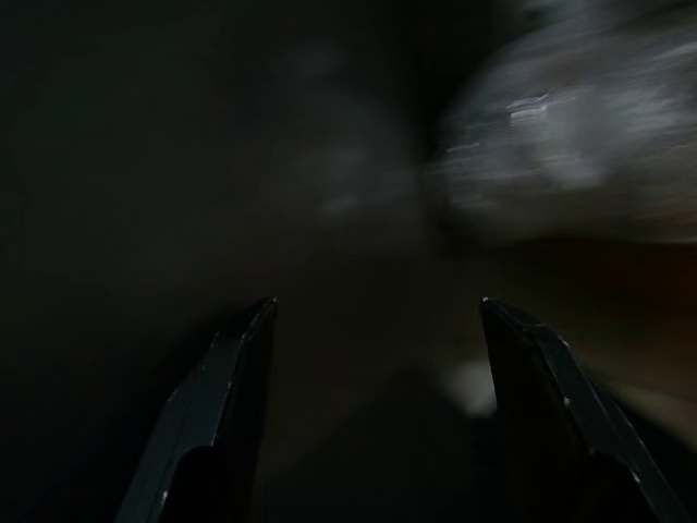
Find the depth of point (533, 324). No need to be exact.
9 centimetres

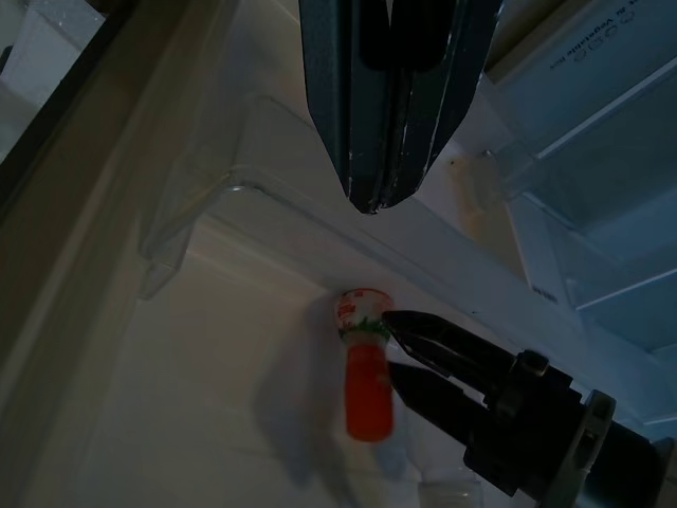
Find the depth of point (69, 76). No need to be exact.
20 centimetres

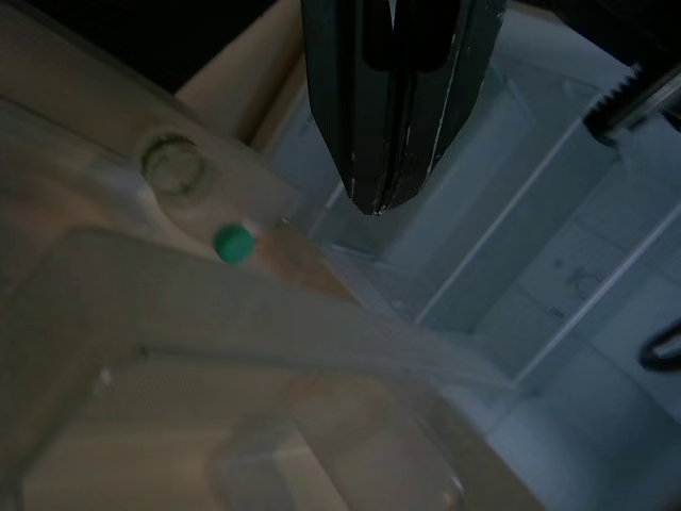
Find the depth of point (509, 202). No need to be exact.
65 centimetres

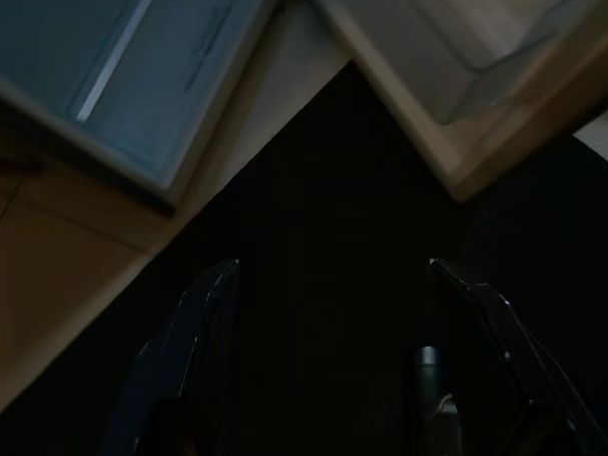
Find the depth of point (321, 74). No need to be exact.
71 centimetres

